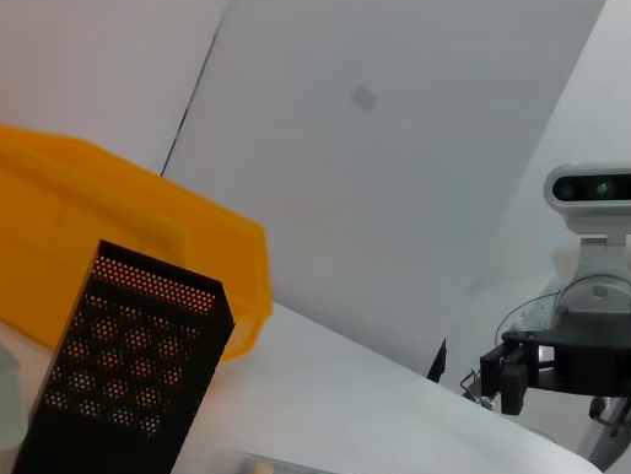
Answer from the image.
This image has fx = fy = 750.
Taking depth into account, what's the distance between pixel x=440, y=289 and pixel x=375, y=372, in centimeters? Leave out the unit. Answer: 15.9
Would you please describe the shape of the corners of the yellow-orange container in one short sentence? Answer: Its corners are rounded.
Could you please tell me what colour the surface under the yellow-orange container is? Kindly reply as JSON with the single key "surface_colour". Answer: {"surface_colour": "white"}
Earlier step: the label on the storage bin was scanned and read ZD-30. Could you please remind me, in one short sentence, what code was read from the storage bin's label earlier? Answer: The code read from the label was ZD-30.
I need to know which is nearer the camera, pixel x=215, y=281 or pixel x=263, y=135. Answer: pixel x=215, y=281
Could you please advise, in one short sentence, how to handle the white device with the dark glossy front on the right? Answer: Please hold it gently by its body and avoid touching the glossy front.
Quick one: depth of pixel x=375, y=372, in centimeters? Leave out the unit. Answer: 75.8
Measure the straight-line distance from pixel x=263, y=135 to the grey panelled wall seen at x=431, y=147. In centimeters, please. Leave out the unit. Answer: 20.3
